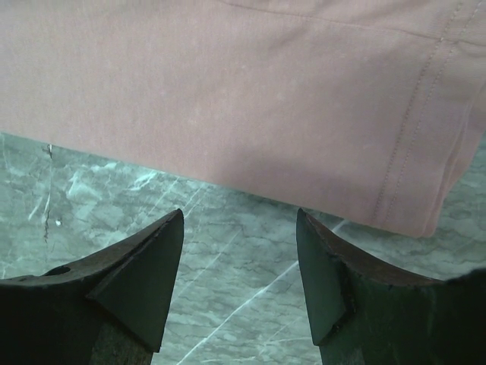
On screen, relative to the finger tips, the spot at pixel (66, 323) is lower.
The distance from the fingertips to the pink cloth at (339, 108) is 7.8 cm.
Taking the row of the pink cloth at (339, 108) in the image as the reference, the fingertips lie below it.
